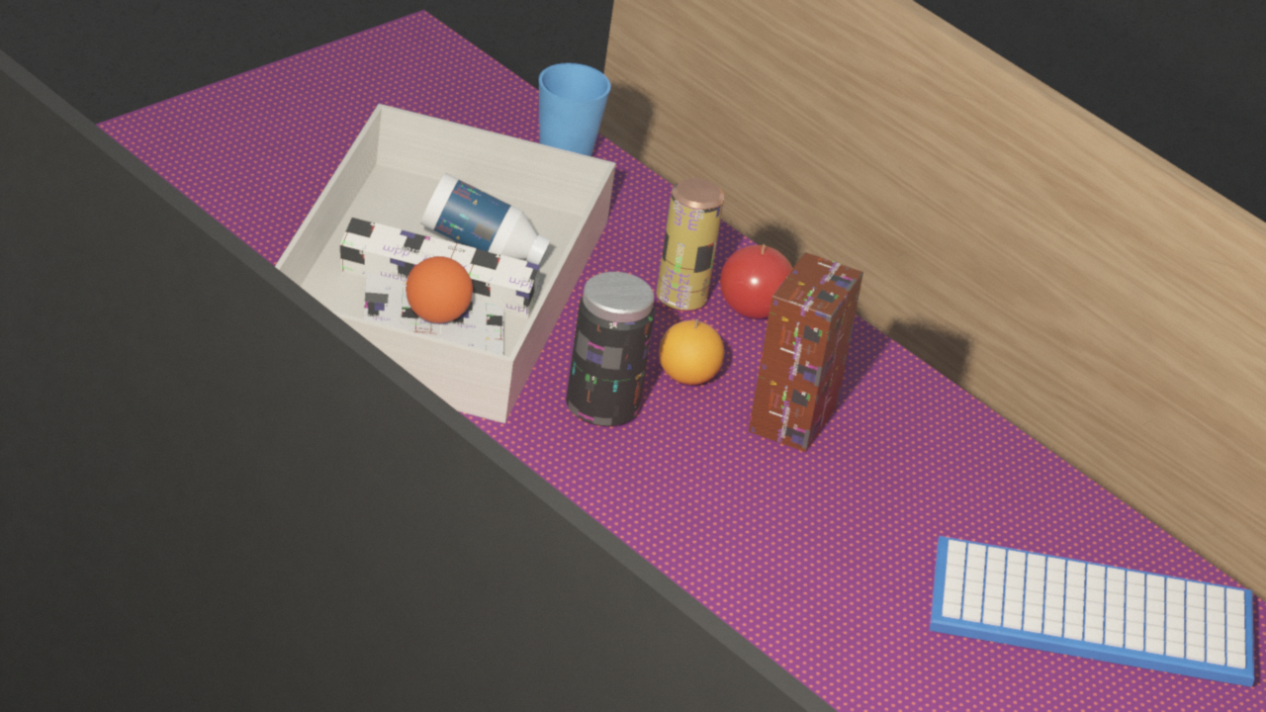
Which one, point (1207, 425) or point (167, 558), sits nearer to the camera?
point (167, 558)

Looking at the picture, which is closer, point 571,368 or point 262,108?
point 571,368

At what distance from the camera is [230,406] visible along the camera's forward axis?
3.406m

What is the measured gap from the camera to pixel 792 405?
360.0 cm

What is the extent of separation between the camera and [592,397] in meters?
3.592

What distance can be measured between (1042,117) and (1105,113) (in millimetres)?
1937

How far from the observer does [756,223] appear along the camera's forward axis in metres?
4.402

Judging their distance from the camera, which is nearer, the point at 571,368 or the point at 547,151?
the point at 571,368

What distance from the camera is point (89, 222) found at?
137.27 inches

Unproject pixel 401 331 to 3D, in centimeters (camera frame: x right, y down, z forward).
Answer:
(-22.4, -2.3, 357.5)

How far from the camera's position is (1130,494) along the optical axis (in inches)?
160.54

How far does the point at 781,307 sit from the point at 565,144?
482mm

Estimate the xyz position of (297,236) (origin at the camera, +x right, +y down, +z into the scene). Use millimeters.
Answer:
(-334, -118, 3683)

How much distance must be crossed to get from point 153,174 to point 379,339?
1.005ft

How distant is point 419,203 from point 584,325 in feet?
1.295

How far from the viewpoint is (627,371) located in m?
3.576

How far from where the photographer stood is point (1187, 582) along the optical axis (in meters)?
3.504
